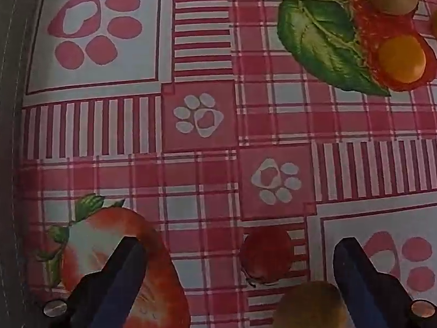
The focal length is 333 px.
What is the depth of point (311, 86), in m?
0.14
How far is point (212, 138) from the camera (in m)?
0.13
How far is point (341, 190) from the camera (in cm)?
13.1
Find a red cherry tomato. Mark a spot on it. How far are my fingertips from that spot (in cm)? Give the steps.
Where the fingertips would meet: pixel (238, 241), depth ≈ 13.1 cm
Red cherry tomato: pixel (267, 253), depth ≈ 11.9 cm
Ahead = object depth - fingertip depth = 11.9 - 13.1 = -1.2 cm
Right of the fingertips ≈ 1.1 cm
Down from the fingertips ≈ 0.1 cm
Total distance = √(ahead² + right² + down²) = √((-1.2)² + 1.1² + 0.1²) = 1.6 cm
